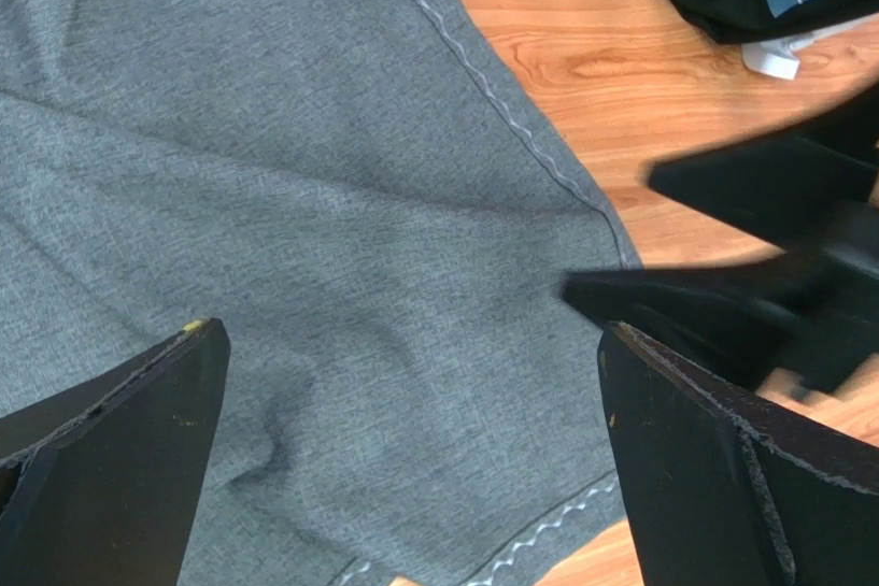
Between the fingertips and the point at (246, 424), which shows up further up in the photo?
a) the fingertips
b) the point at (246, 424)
a
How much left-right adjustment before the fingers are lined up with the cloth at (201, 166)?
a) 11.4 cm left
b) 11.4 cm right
a
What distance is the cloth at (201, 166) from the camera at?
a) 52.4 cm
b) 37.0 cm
b
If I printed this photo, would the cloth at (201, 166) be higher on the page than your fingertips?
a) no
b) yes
b
